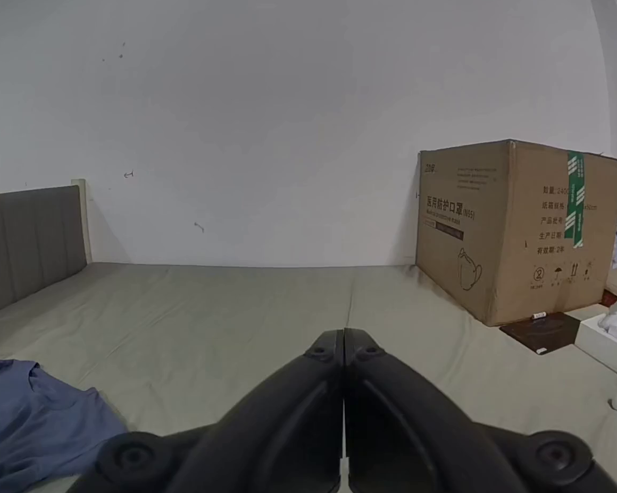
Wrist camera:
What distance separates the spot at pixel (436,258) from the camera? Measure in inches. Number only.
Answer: 41.0
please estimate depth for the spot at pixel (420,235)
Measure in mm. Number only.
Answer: 1201
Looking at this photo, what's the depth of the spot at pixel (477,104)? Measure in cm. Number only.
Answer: 110.6
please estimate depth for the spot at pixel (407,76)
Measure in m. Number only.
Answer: 1.077
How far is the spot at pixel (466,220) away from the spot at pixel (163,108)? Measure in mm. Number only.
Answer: 1221
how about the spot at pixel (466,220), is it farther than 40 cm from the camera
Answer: Yep
